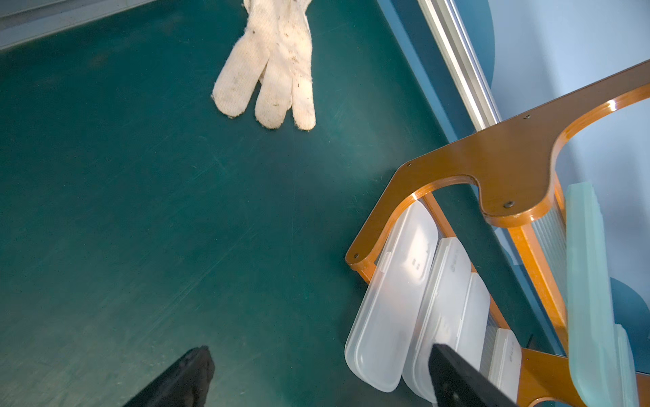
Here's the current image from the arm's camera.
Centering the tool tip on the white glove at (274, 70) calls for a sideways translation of 1.8 in to the left.
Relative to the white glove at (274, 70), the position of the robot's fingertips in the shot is lower.
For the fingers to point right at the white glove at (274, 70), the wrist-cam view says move up.
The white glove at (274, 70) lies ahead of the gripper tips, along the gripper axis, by 8.0 in.
